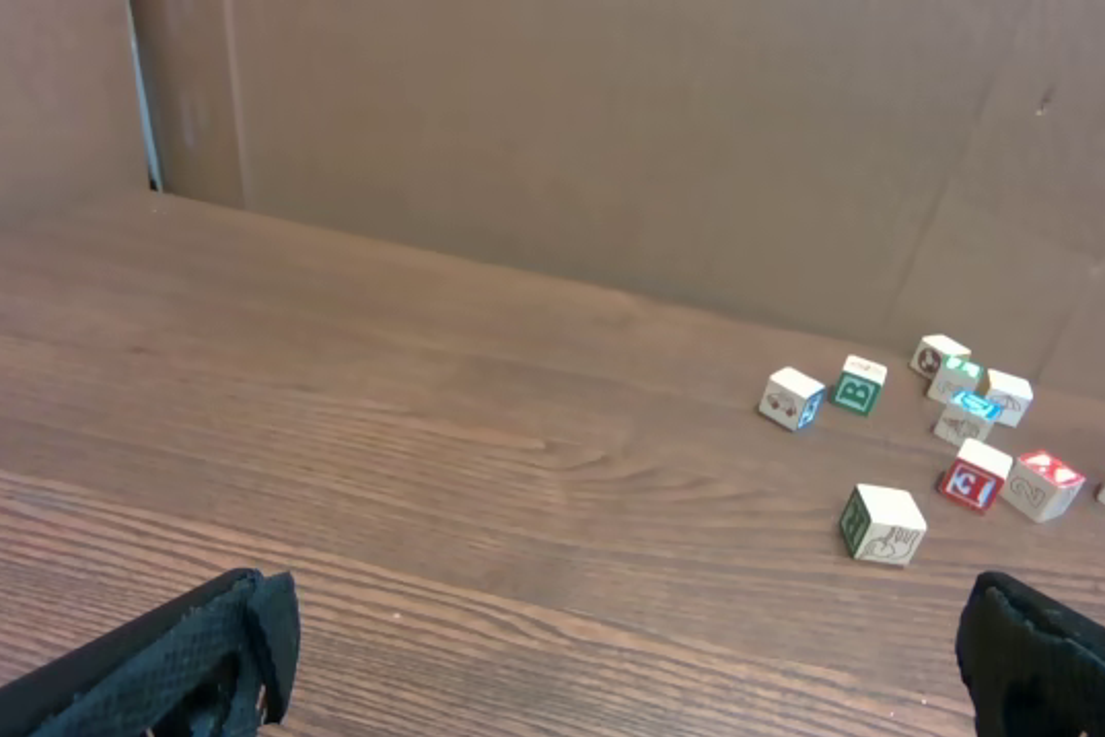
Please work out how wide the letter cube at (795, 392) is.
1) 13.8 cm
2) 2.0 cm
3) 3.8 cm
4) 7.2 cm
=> 3
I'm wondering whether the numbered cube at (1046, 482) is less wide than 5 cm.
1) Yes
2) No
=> 1
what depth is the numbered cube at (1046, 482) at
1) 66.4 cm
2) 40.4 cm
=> 2
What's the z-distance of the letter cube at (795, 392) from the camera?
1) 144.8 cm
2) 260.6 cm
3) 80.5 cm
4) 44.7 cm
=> 4
